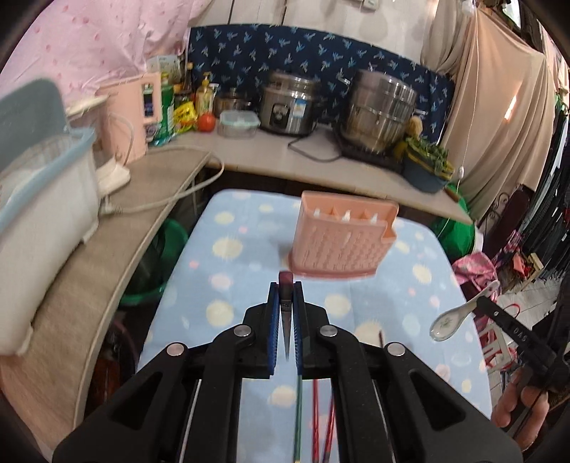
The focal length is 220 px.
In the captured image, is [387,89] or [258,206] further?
[387,89]

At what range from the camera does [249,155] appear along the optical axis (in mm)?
672

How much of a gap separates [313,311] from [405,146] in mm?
946

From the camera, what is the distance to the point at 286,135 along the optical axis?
0.853 meters

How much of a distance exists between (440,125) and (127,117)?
4.506ft

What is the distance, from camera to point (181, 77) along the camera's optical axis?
83.4cm

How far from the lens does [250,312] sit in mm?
94

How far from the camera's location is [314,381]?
0.266 m

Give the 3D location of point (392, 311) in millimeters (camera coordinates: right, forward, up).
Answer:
(208, 372, -158)

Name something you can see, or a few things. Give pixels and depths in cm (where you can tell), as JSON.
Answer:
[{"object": "pink utensil basket", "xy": [342, 239], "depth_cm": 34.6}, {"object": "tablecloth", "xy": [232, 271], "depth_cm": 39.3}, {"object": "dark red chopstick", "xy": [286, 281]}]

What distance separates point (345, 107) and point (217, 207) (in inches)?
26.26

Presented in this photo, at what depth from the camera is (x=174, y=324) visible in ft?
0.961

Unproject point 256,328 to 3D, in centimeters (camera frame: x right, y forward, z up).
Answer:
(-1.1, 7.9, -3.8)

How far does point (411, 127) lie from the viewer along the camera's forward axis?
796mm

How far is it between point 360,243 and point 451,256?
937 mm

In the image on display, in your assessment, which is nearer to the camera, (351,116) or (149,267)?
(149,267)

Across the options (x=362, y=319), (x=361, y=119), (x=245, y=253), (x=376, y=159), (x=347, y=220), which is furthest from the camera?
(x=376, y=159)

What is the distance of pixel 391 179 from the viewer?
765mm
